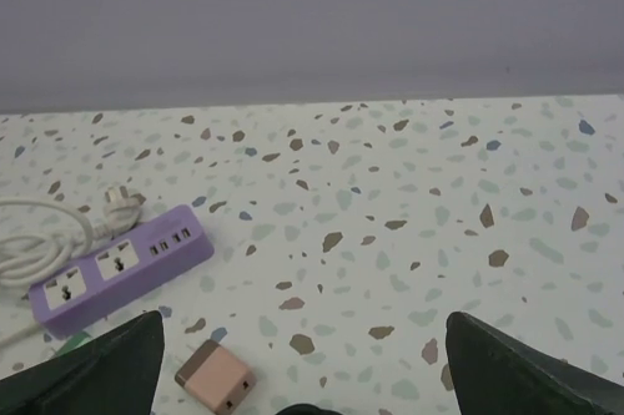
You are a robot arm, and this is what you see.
Q: Which side of the purple plastic power strip is its near side to the gripper, right or left, as the camera sees it?
A: right
Q: An instruction says 'move ___ from the plug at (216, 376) to reach the purple plastic power strip' in the camera's view. Which word would make it wrong, left or right?
A: right
Q: If the left half of the photo were blacked out, could you still see the plug?
A: no
